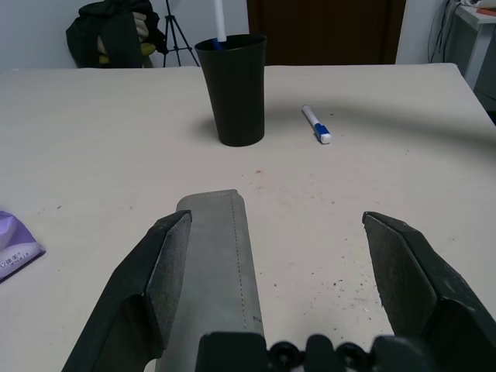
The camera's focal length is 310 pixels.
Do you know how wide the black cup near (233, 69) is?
2.5 inches
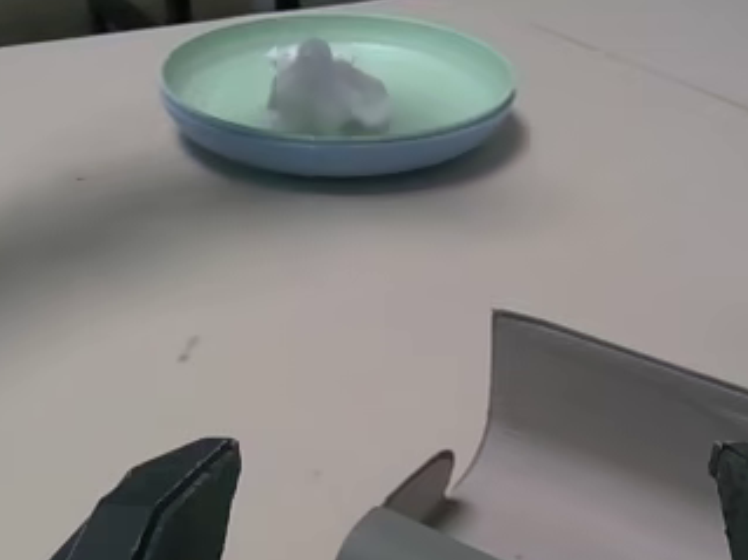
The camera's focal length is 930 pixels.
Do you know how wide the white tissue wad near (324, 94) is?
2.2 inches
